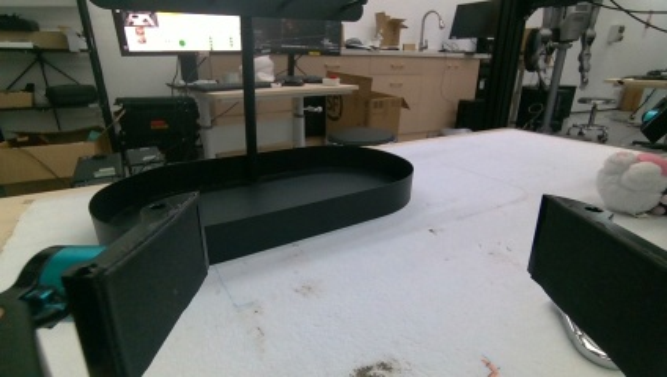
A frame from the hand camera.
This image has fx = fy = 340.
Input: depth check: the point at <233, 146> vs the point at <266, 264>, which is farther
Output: The point at <233, 146>
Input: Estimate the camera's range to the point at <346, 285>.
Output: 217 millimeters
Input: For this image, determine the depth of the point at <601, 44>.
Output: 3844 millimeters
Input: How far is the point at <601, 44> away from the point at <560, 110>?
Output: 1139 millimeters
